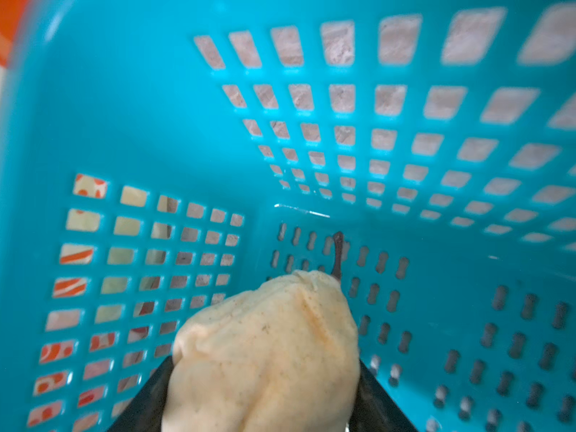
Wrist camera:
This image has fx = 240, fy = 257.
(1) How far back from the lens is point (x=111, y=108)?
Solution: The depth is 2.7 inches.
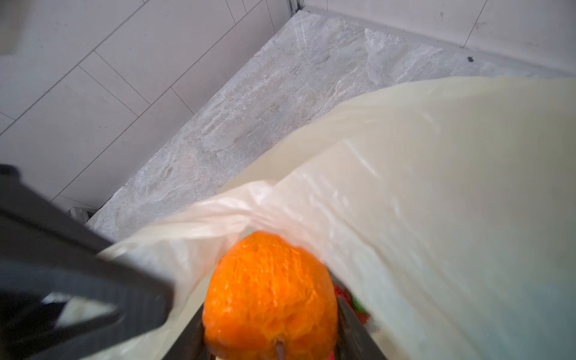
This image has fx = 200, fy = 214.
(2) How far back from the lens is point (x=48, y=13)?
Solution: The depth is 12.5 inches.
